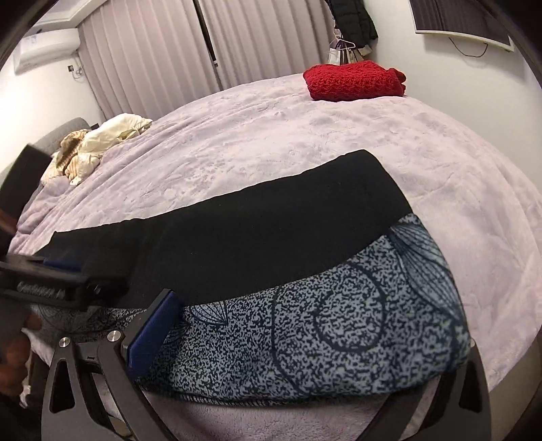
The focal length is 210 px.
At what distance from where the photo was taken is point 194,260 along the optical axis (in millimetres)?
132

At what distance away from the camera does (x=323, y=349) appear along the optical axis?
6.9cm

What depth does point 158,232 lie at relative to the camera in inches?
6.58

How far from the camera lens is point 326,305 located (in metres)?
0.083

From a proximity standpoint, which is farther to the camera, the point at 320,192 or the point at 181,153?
the point at 181,153

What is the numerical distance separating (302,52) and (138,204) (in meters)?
1.883

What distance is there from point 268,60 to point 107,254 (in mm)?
1894

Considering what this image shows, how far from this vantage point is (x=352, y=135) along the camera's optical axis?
8.13 inches

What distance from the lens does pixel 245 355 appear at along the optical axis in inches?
3.16

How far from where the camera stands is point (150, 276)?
0.134m

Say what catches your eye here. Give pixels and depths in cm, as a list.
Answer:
- folded red knit (352, 81): 31.7 cm
- crumpled cream cloth (101, 142): 74.2 cm

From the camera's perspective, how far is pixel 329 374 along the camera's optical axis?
62mm

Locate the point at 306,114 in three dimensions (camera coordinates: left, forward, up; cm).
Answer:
(-6.7, 30.7, 19.4)

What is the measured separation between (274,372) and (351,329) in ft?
0.116

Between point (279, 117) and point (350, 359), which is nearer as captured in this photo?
point (350, 359)

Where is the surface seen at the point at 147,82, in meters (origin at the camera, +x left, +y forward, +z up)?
(1.123, 1.370, 1.405)
